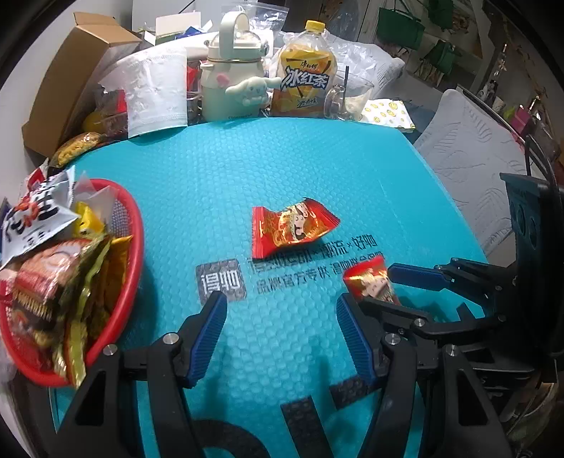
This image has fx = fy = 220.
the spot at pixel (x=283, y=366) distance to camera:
14 cm.
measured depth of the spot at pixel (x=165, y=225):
19 cm.
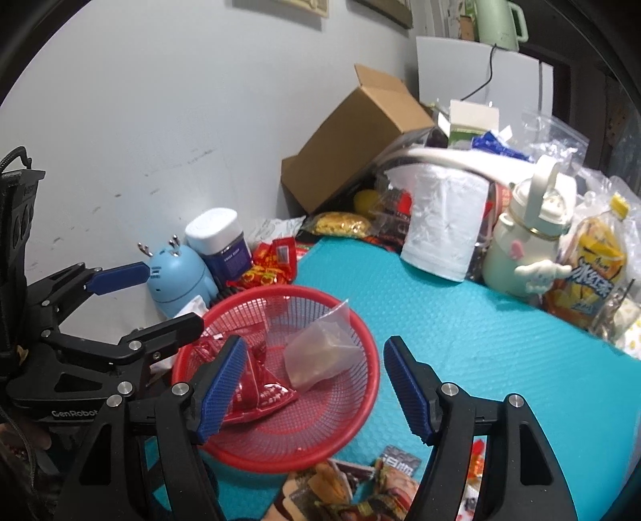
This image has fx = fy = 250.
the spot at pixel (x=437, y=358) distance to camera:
22 cm.
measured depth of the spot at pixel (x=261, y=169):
38 cm.
